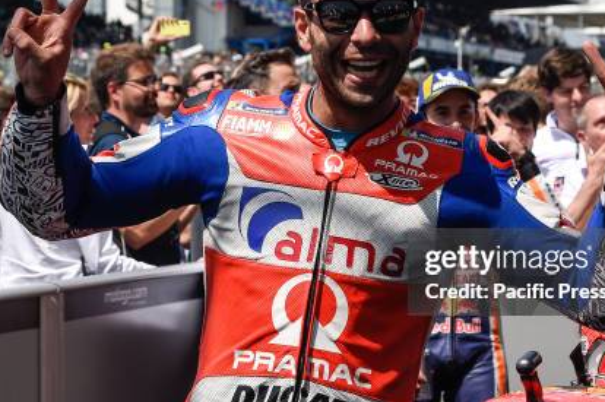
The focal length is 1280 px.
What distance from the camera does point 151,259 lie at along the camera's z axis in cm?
619

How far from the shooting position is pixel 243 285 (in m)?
2.58

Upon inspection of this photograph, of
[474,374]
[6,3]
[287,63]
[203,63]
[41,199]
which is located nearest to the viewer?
[41,199]

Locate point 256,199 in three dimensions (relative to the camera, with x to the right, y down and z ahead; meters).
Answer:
(-0.09, 0.00, 2.61)

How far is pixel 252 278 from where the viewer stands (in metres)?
2.57

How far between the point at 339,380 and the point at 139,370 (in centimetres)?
276

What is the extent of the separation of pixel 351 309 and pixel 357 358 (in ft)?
0.32

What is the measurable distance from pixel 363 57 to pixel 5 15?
36.0 m

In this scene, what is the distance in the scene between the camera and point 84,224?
8.45ft

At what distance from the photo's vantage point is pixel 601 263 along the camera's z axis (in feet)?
7.92

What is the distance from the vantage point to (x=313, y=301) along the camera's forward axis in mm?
2526

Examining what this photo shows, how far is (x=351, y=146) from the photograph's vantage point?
8.56 ft

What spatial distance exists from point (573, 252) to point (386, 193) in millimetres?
391

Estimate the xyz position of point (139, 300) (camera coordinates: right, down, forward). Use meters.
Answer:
(-0.65, 0.40, 5.15)

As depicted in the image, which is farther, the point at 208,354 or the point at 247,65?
the point at 247,65

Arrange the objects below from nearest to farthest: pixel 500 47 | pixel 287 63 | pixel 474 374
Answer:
pixel 474 374
pixel 287 63
pixel 500 47

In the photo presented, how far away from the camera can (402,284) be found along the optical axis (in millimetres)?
2575

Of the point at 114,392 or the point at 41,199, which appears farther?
the point at 114,392

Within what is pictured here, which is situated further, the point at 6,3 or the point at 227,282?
the point at 6,3

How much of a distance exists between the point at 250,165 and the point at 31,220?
45 cm

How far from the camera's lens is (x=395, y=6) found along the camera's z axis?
8.43 ft

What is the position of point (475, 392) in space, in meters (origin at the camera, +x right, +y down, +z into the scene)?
(0.64, 0.71, 4.75)

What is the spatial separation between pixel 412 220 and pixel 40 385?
2.37 m
